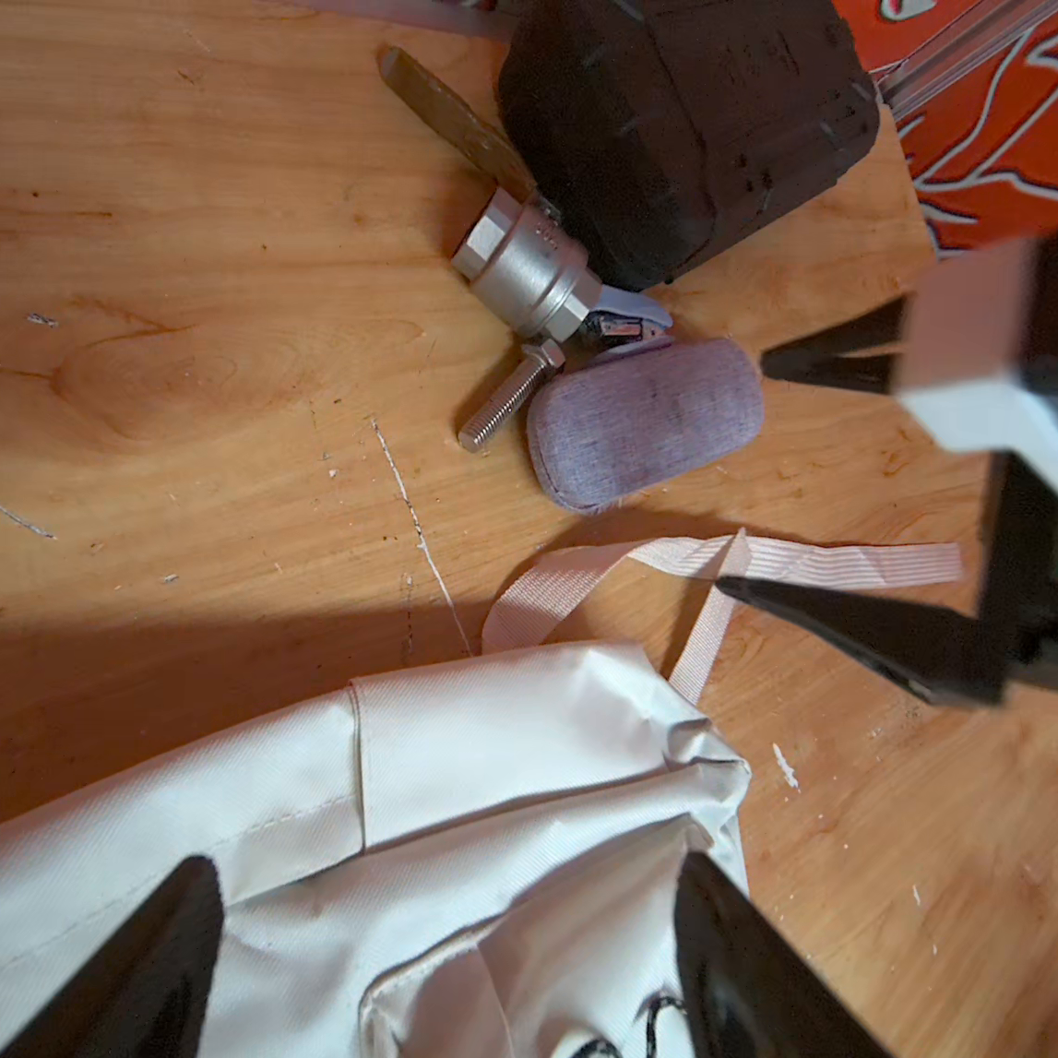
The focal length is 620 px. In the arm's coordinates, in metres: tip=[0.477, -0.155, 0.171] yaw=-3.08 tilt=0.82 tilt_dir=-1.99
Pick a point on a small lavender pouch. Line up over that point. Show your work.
Small lavender pouch: pixel (628, 421)
Where the gripper would land: (279, 792)
Gap right in the picture ≈ 0.157 m
Gap up in the picture ≈ 0.143 m
Picture right, in the arm's axes = (cos(yaw), sin(yaw)) = (cos(-3.08), sin(-3.08)) = (-0.998, -0.062)
Picture up, in the arm's axes = (-sin(yaw), cos(yaw)) = (0.062, -0.998)
Move = gap right × picture right + gap up × picture up = 0.157 × (-0.998, -0.062) + 0.143 × (0.062, -0.998) = (-0.148, -0.152) m
Target = tip + move = (0.477, -0.155) + (-0.148, -0.152) = (0.329, -0.307) m
Distance to move = √((-0.148)² + (-0.152)²) = 0.212 m
Lined up before moving (within 0.02 m)? 0.212 ≥ 0.02, so no
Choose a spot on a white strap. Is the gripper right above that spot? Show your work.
White strap: pixel (554, 586)
Where the gripper would land: (279, 792)
Gap right in the picture ≈ 0.137 m
Gap up in the picture ≈ 0.074 m
Picture right, in the arm's axes = (cos(yaw), sin(yaw)) = (cos(-3.08), sin(-3.08)) = (-0.998, -0.062)
Picture up, in the arm's axes = (-sin(yaw), cos(yaw)) = (0.062, -0.998)
Move = gap right × picture right + gap up × picture up = 0.137 × (-0.998, -0.062) + 0.074 × (0.062, -0.998) = (-0.132, -0.082) m
Target = tip + move = (0.477, -0.155) + (-0.132, -0.082) = (0.345, -0.237) m
Distance to move = √((-0.132)² + (-0.082)²) = 0.155 m
Lined up (within 0.02 m)? 0.155 ≥ 0.02, so no
